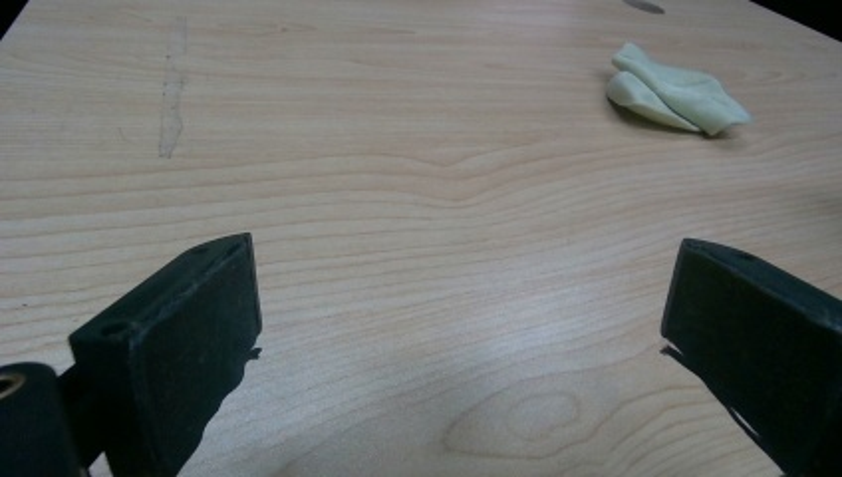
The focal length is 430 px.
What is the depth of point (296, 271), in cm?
15.0
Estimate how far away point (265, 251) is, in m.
0.154
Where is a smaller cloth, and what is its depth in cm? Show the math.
Pixel: (674, 94)
Opposite edges: (619, 73), (745, 123)
Span in pixels = sqrt((745 - 619)**2 + (123 - 73)**2) = 136 px
Real span ~ 8.3 cm
Depth = focal length * real span / span in pixels = 430 * 8.3 / 136 = 26.2 cm
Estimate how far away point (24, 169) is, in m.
0.163
